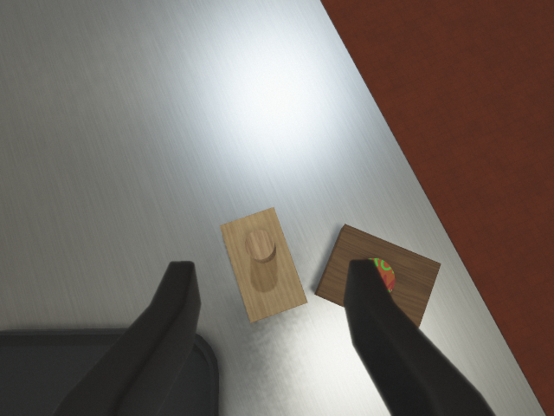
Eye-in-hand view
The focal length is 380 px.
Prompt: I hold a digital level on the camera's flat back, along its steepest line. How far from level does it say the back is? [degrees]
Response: Approx. 13°

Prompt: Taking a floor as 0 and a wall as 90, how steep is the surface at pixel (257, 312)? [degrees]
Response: Approx. 0°

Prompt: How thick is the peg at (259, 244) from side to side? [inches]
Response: Approx. 0.8 in

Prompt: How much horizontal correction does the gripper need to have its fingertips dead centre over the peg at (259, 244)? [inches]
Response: Approx. 1.3 in

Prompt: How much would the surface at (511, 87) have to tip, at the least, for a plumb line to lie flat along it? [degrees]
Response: Approx. 90°

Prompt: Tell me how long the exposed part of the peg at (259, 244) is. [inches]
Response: Approx. 1.4 in

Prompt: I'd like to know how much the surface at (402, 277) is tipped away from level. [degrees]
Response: Approx. 0°

